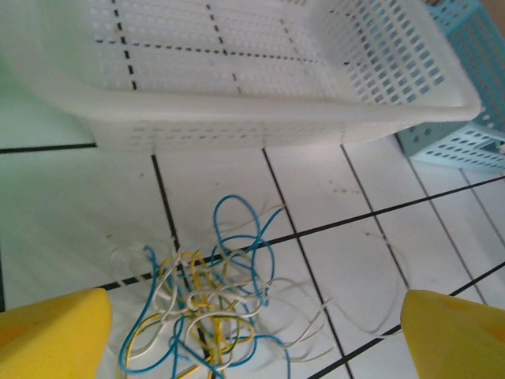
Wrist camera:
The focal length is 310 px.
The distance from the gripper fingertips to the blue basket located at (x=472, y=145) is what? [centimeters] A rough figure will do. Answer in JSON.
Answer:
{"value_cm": 37}
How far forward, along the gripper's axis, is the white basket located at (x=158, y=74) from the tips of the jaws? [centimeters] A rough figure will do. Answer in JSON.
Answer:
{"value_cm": 22}
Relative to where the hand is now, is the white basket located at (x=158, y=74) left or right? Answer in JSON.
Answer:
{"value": "left"}
